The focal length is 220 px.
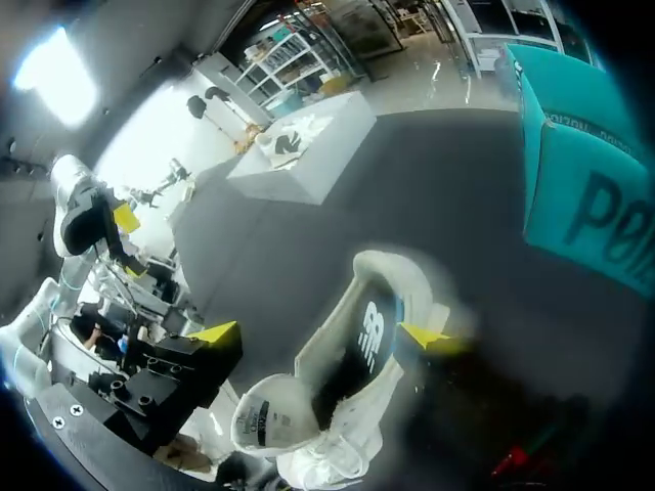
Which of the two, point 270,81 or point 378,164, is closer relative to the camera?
point 378,164

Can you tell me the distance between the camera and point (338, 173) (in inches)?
16.77

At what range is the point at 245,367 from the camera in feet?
1.06

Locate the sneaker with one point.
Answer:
[337,399]

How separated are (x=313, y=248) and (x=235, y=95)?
5.08 metres

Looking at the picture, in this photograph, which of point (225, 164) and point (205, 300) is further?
point (225, 164)

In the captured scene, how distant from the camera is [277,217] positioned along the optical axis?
0.49 meters

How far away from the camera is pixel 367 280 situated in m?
0.17

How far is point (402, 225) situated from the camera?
285 mm

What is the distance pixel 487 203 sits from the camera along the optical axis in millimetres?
217

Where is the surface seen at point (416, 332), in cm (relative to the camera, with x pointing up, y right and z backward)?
(-3.9, 4.4, -8.7)

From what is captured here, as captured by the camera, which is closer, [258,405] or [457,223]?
[258,405]

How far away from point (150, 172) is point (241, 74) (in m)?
2.95

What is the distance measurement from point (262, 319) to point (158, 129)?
15.329 feet

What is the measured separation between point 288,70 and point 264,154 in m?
3.54

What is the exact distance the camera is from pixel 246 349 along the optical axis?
345 millimetres

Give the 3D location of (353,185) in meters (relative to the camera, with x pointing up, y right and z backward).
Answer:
(0.117, 0.061, -0.389)

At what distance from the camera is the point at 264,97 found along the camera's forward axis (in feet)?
13.13
